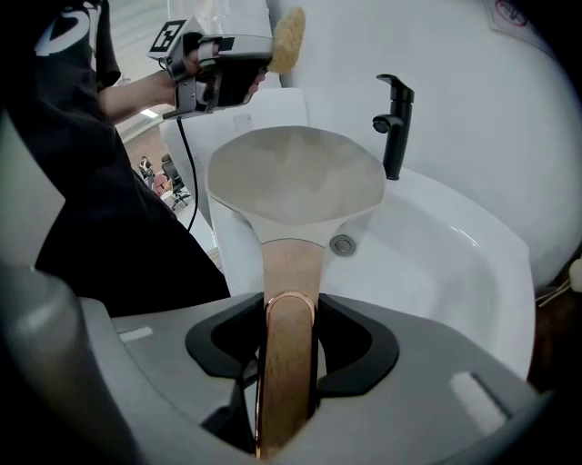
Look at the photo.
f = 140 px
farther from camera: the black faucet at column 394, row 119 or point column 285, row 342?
The black faucet at column 394, row 119.
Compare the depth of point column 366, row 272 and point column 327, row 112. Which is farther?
Point column 327, row 112.
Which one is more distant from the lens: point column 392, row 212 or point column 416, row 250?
Point column 392, row 212.
